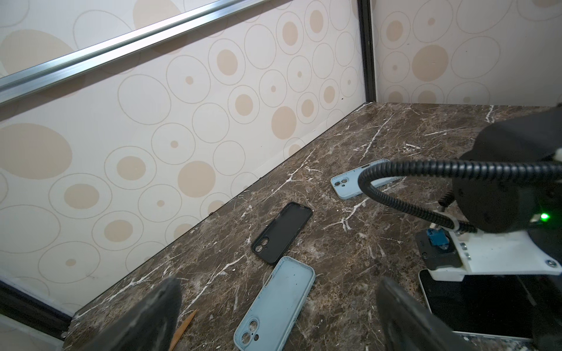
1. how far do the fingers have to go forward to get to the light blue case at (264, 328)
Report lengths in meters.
about 0.111 meters
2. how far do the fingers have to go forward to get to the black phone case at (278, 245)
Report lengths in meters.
about 0.244 meters
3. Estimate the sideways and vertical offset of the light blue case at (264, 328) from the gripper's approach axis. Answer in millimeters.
left 19 millimeters and down 246 millimeters
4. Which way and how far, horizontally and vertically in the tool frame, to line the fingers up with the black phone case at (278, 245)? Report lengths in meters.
right 0.003 meters and down 0.219 meters
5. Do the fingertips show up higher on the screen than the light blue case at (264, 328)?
yes
